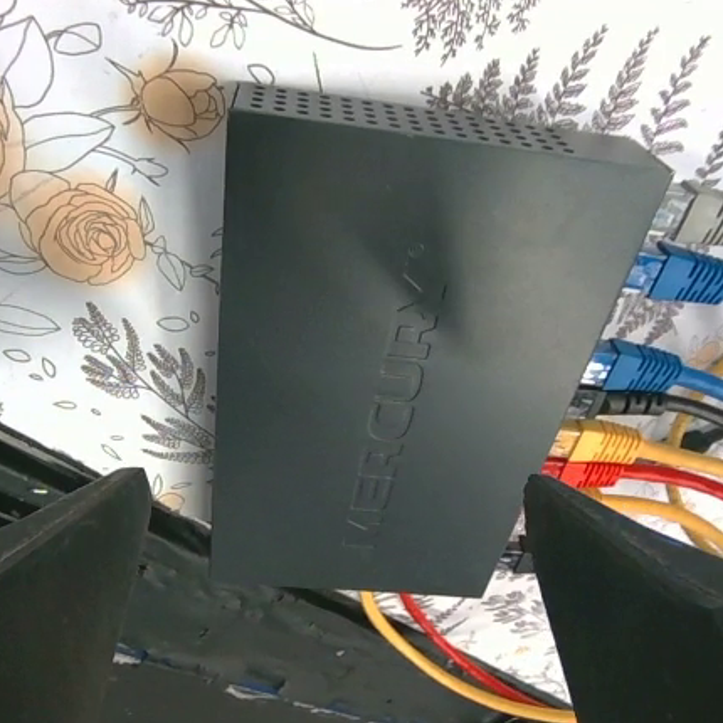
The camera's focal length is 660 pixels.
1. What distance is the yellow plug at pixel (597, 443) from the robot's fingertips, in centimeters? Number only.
10.0
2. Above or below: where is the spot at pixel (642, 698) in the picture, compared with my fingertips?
below
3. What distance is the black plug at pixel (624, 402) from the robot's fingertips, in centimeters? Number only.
10.2
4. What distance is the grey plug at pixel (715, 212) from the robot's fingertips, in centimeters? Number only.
11.5
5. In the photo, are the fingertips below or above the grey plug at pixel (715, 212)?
below
